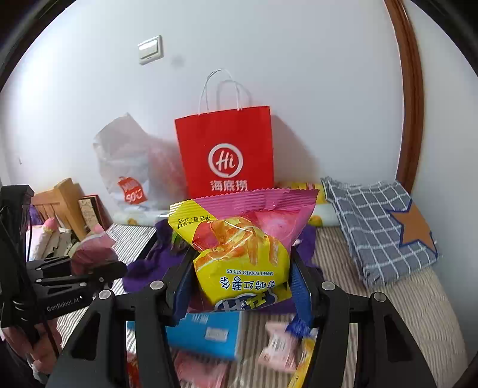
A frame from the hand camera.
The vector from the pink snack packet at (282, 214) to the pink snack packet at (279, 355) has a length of 199 millimeters.
